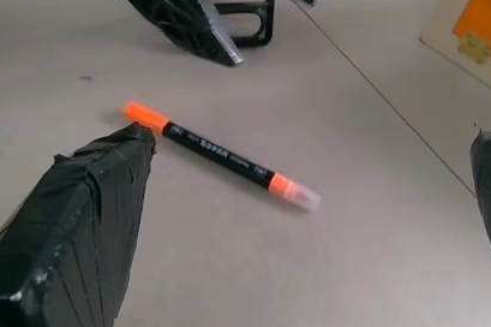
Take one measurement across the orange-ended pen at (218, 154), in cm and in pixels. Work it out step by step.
Physical size: about 14.4 cm
Opposite edges: (125, 108), (317, 204)
Size in the image = sqrt((317 - 125)^2 + (204 - 108)^2) = 215 px
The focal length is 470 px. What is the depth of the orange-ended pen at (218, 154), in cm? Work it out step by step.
Depth = focal length * physical size / size in the image = 470 * 14.4 / 215 = 31.5 cm
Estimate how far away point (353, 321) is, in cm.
25.5
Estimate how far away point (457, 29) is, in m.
0.404
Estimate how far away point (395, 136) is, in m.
0.352
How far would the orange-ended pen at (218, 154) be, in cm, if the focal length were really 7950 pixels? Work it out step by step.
Depth = focal length * physical size / size in the image = 7950 * 14.4 / 215 = 532.5 cm
